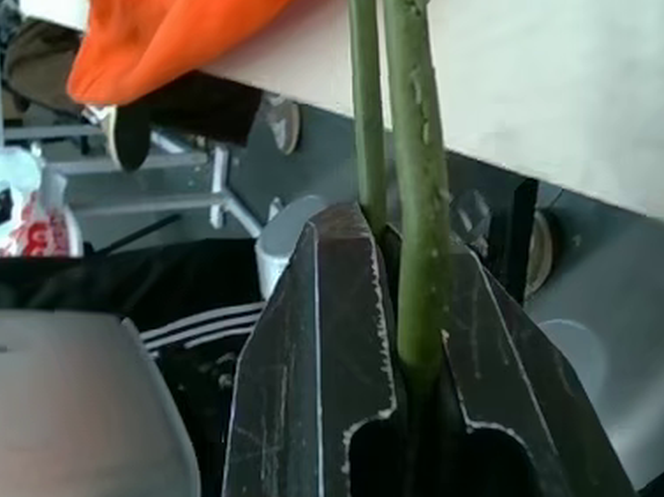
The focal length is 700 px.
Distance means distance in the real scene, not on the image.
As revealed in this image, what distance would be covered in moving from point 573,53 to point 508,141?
0.025 metres

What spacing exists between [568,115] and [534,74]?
0.041ft

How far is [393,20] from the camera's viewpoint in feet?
0.206

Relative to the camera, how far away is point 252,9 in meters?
0.194

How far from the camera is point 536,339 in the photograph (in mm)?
67

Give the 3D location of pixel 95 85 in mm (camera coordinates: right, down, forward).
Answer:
(-133, -92, 384)

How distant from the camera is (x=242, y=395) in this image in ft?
0.211

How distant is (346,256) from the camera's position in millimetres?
72

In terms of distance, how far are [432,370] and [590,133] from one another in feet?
0.302

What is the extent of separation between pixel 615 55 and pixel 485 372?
0.304 ft

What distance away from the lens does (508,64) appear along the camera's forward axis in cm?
15.3

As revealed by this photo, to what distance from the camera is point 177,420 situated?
0.309 meters

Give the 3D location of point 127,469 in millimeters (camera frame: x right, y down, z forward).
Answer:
(-78, 84, 270)

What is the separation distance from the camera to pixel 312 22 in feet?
0.710

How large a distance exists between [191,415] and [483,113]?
0.705 ft

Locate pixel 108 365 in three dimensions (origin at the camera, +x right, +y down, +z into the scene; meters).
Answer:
(-0.100, 0.052, 0.314)

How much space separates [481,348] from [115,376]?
0.273 meters

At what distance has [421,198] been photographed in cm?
6.5
